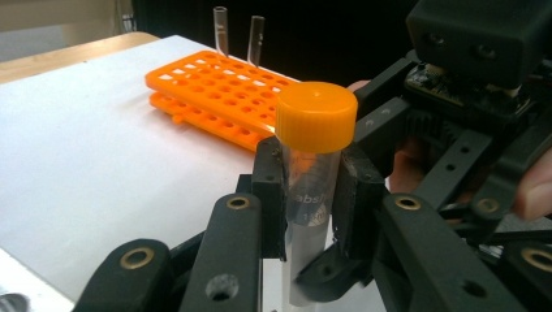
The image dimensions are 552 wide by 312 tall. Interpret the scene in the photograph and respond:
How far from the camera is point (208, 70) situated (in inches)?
14.20

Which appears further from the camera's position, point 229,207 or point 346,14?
point 346,14

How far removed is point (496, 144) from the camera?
0.115 meters

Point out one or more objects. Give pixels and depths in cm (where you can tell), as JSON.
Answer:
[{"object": "clear tube", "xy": [311, 215]}, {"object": "orange cap", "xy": [317, 117], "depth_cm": 7.6}]

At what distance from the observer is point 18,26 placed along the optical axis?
1.278 meters

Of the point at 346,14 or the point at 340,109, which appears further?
the point at 346,14

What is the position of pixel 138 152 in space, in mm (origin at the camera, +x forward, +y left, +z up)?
(295, 143, 4)

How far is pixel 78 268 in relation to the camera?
0.197 metres

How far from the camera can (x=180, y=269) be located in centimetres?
6.9

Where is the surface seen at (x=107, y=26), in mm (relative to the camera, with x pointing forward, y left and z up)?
(1580, 949, 732)

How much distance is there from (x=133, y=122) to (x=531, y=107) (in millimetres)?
347

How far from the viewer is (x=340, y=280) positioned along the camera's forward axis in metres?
0.083

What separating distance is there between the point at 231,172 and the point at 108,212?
11.5 cm

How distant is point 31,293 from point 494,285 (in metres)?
0.157

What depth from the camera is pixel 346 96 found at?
3.32 inches

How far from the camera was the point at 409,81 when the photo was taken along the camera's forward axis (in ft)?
0.457

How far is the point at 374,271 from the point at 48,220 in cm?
25.0

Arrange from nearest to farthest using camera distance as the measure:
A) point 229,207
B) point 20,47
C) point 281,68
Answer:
1. point 229,207
2. point 281,68
3. point 20,47
